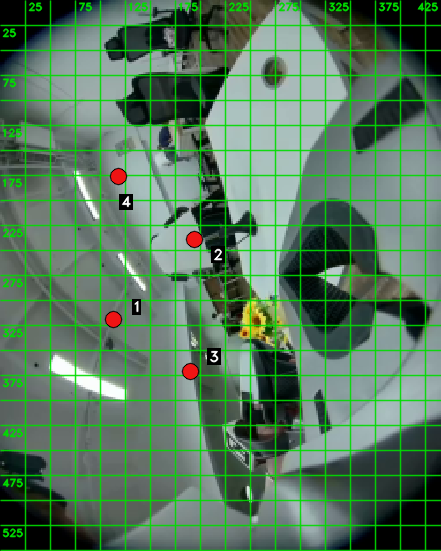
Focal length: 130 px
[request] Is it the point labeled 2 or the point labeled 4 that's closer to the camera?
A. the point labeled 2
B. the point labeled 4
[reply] A
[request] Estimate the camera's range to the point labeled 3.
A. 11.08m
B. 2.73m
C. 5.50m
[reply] B
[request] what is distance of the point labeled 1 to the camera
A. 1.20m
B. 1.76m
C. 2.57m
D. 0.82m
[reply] C
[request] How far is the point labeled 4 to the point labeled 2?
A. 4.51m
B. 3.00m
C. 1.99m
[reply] A
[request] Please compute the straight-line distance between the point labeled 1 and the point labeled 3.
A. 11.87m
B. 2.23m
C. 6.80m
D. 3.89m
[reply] B
